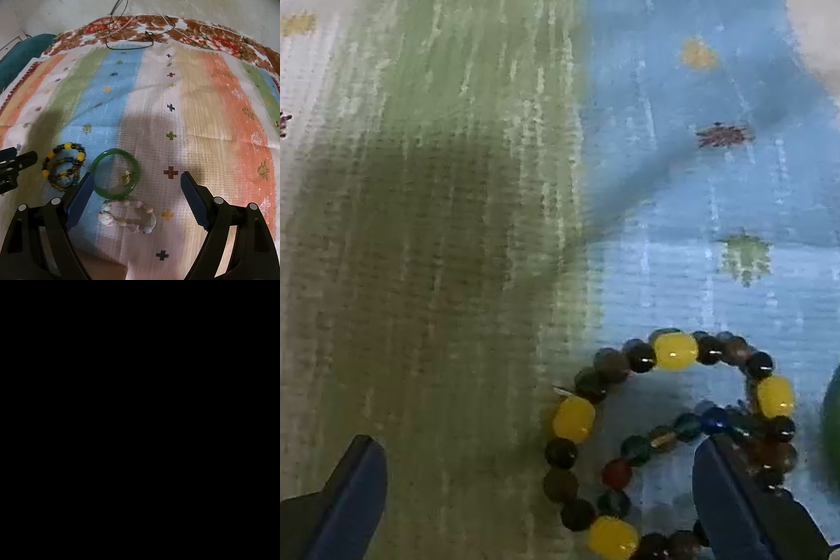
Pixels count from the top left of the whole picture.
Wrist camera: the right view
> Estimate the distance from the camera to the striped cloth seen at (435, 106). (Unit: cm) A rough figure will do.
22 cm
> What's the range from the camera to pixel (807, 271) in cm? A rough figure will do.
20 cm
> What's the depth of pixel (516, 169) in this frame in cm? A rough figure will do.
21 cm
